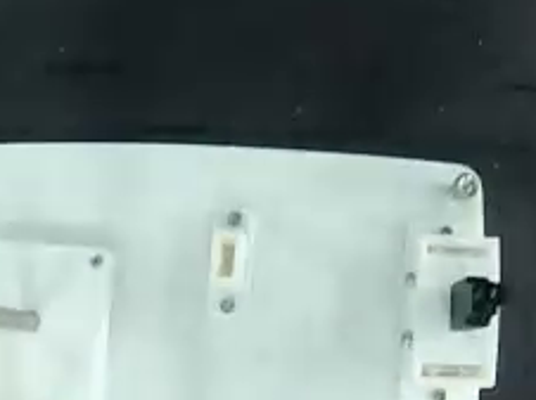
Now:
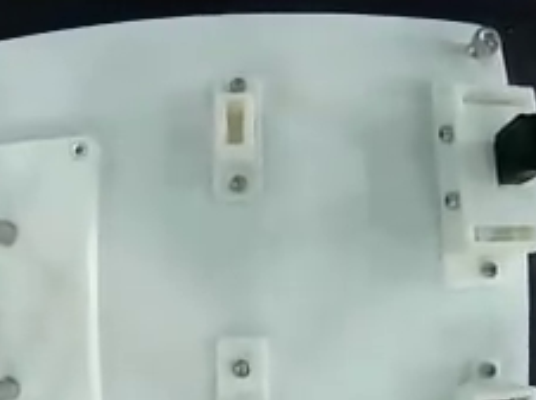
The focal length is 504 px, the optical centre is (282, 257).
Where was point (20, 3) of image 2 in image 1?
[54, 105]
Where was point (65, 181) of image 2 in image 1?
[83, 285]
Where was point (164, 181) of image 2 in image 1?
[166, 294]
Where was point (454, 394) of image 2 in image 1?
out of view
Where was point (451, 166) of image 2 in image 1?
[410, 308]
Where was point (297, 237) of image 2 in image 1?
[273, 355]
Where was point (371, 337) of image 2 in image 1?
out of view
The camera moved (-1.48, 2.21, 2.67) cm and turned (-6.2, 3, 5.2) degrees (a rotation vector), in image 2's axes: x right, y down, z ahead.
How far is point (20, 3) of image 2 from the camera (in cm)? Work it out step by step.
In image 1: (54, 105)
Lens distortion: too large to triangulate
Depth ≈ 16.5 cm
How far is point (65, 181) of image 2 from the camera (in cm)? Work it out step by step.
In image 1: (83, 285)
Lens distortion: too large to triangulate
Depth ≈ 14.6 cm
